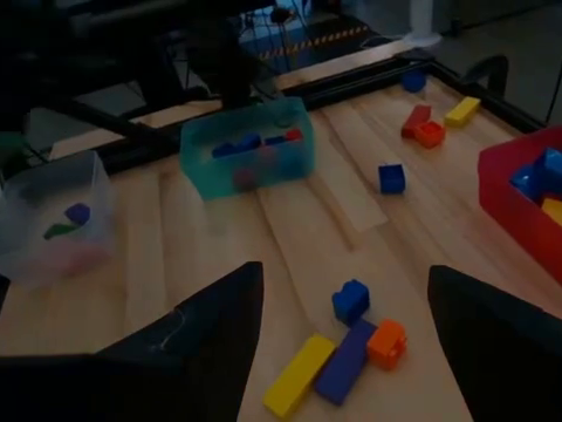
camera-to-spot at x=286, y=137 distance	58.0 cm.
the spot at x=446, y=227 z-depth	42.4 cm.
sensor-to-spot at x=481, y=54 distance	250.7 cm.
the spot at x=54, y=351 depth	41.7 cm.
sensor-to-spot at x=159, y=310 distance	42.7 cm.
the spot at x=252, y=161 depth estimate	51.7 cm.
